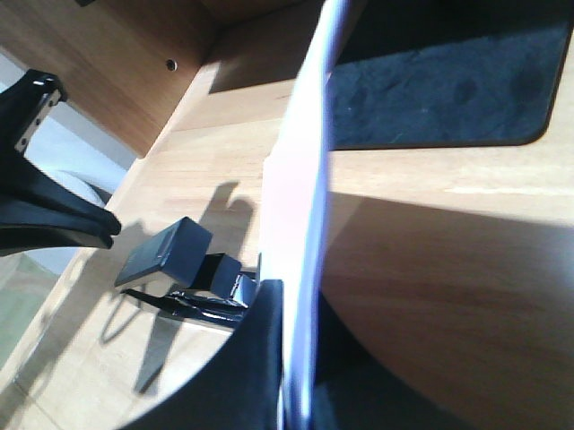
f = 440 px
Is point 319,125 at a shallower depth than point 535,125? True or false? true
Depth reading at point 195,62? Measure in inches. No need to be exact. 23
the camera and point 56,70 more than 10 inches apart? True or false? true
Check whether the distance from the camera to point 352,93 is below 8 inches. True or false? false
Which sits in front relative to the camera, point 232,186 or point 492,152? point 492,152
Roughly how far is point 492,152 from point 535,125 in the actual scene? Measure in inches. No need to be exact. 1
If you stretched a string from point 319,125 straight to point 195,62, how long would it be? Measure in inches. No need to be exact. 20
